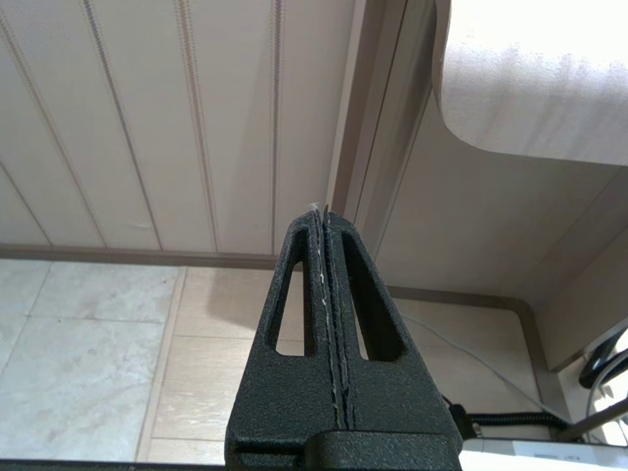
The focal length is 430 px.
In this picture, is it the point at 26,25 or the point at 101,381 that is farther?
the point at 101,381

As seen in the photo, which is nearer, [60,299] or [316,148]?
[316,148]

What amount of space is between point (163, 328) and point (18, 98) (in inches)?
20.23

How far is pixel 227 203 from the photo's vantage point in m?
0.850

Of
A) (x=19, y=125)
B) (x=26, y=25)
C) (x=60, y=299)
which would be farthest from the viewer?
(x=60, y=299)

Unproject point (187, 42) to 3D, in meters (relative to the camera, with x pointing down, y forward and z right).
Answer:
(-0.269, 0.583, -0.178)

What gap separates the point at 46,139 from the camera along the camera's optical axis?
0.727 m

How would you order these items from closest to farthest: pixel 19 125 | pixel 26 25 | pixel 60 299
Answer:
pixel 26 25 → pixel 19 125 → pixel 60 299

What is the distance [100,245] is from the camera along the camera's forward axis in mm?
989

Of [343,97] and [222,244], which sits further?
[222,244]

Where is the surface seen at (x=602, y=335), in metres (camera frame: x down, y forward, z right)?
(0.174, 0.771, 0.498)

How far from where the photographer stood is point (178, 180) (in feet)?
2.630

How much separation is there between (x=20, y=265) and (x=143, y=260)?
11.92 inches

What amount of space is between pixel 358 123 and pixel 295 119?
0.341 feet

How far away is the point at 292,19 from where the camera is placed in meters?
0.557

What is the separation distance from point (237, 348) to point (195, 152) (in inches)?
16.32

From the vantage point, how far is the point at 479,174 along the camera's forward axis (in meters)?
0.698

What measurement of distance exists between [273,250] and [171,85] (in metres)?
0.449

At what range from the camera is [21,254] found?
3.238 ft

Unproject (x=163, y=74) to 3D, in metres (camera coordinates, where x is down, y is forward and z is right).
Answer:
(-0.241, 0.624, -0.227)

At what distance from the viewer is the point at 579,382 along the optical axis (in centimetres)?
83.5

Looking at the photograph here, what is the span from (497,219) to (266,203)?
1.402 ft

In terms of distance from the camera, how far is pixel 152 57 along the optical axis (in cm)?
60.2
